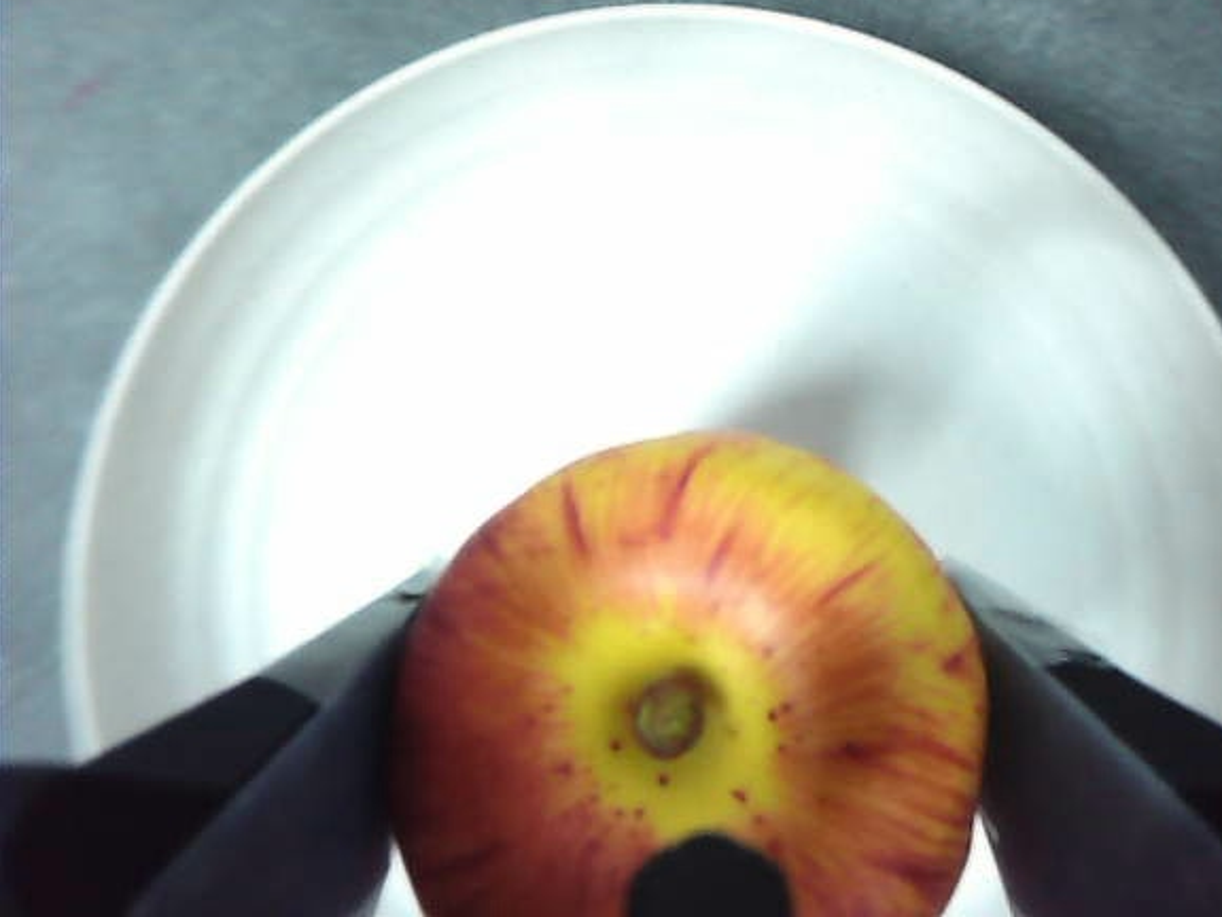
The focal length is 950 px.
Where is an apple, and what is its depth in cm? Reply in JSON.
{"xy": [699, 635], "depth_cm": 9.3}
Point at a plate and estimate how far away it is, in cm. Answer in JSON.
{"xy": [584, 232], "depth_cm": 18.1}
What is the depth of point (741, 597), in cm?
9.4
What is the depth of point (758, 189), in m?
0.17
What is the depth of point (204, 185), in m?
0.20
